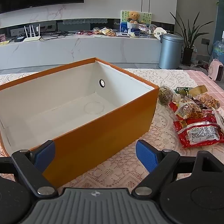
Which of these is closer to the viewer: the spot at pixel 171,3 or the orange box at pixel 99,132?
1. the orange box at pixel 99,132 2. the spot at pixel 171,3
1
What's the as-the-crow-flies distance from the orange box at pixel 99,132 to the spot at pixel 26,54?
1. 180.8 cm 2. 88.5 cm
1
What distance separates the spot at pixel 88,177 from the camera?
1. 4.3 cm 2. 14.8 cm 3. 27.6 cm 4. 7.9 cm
3
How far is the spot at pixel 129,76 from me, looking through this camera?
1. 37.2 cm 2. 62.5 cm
1
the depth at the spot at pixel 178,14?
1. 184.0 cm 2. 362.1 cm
1
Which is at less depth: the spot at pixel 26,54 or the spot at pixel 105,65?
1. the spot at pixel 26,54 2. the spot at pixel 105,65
2
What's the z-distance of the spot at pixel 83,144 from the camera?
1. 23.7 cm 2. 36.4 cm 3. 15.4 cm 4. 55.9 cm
1
